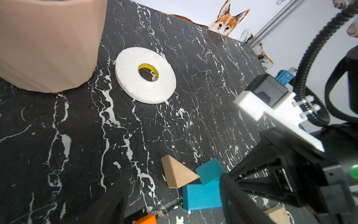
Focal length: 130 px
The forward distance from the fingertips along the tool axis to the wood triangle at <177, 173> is 5.1 centimetres.
